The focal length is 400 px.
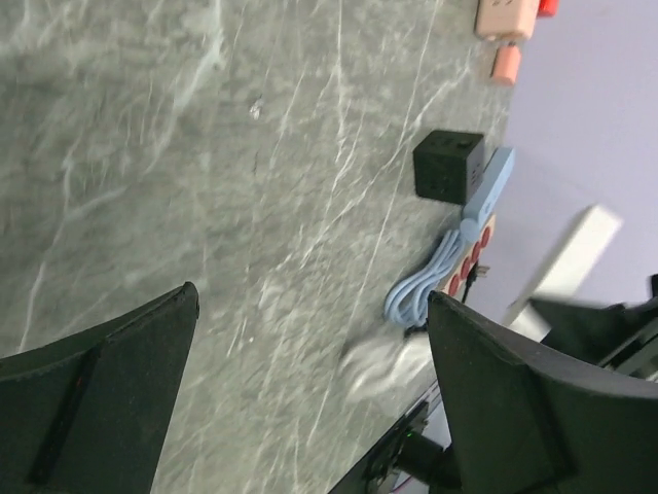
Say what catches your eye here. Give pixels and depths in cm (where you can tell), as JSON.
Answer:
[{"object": "light blue strip", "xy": [488, 185]}, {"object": "black cube", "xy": [447, 166], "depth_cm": 41.9}]

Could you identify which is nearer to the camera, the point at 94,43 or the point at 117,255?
the point at 94,43

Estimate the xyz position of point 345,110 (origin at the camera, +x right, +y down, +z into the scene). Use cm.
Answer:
(1.5, -11.0, 32.0)

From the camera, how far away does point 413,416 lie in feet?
2.153

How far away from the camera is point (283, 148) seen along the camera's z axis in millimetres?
273

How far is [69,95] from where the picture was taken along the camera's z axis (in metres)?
0.165

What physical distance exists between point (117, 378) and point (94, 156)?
0.406ft

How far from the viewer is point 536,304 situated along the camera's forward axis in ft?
1.220

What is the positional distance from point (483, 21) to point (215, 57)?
0.393 metres

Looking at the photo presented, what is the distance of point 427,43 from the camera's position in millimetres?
401

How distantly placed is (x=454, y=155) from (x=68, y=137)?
340mm

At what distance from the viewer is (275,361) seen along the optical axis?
325 millimetres

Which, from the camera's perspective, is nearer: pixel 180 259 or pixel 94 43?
pixel 94 43

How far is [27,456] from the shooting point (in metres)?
0.067

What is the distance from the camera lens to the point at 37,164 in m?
0.162

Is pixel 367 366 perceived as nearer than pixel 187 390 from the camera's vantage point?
No

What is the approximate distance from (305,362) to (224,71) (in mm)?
249

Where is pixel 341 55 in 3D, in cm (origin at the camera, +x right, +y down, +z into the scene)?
(1.1, -14.5, 29.9)
